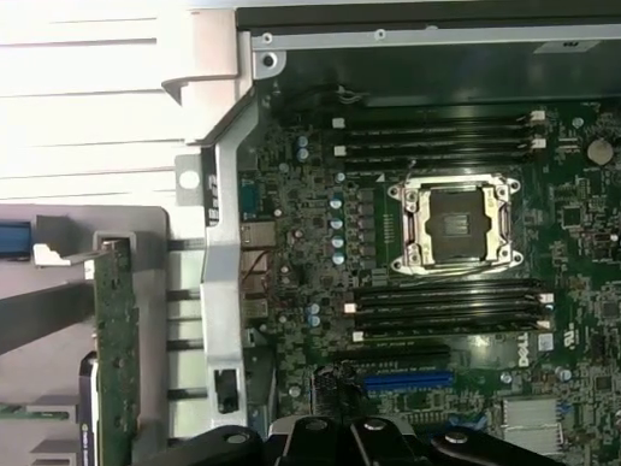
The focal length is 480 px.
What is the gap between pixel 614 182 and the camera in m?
0.365

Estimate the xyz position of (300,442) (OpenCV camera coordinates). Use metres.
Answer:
(-0.002, 0.044, 0.099)

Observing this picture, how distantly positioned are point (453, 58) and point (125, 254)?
24.6cm

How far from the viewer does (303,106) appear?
0.333 meters

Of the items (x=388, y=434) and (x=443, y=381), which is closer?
(x=388, y=434)

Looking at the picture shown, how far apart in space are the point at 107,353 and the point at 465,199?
275mm

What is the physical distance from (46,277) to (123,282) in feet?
0.286

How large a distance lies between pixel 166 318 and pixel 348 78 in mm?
231

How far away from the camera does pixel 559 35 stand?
8.42 inches

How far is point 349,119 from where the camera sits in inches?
13.90

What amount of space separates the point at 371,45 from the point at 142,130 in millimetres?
228

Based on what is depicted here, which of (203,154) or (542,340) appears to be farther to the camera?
(542,340)

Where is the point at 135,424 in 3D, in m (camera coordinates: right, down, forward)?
(-0.130, 0.142, 0.346)

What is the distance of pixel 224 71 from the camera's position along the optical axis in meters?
0.210

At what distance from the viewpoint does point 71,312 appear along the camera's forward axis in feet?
1.153

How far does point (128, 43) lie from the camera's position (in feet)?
1.234

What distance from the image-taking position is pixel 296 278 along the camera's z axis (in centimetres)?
35.7

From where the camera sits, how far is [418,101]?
0.351 m

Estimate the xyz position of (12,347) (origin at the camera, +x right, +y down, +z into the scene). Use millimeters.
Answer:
(-174, 67, 273)

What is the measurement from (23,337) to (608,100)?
1.460 ft

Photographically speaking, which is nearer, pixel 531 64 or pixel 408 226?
pixel 531 64

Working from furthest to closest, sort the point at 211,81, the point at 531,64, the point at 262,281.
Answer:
the point at 262,281
the point at 531,64
the point at 211,81

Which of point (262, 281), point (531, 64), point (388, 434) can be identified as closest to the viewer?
point (388, 434)
